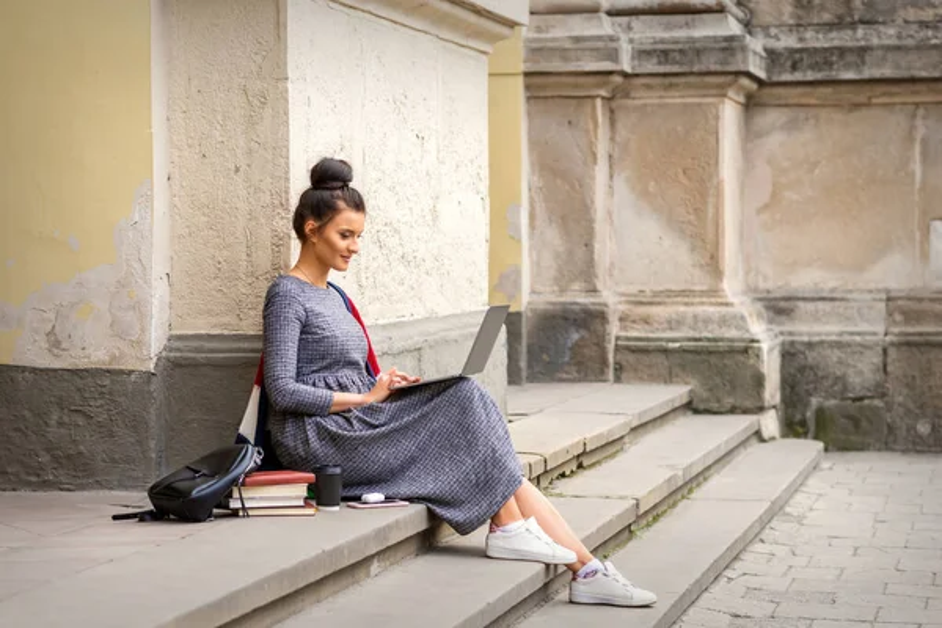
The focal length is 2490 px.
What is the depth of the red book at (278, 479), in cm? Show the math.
Edges: (243, 479), (314, 476)
Actual size ≈ 22.0 cm
Size in the image = √((314 - 243)² + (479 - 476)²) = 71 px
Depth = focal length × actual size / size in the image = 2490 × 22.0 / 71 = 771.5 cm
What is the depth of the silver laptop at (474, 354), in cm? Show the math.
Edges: (402, 392), (503, 305)
Actual size ≈ 43.1 cm
Size in the image = √((503 - 402)² + (392 - 305)²) = 133 px
Depth = focal length × actual size / size in the image = 2490 × 43.1 / 133 = 806.9 cm
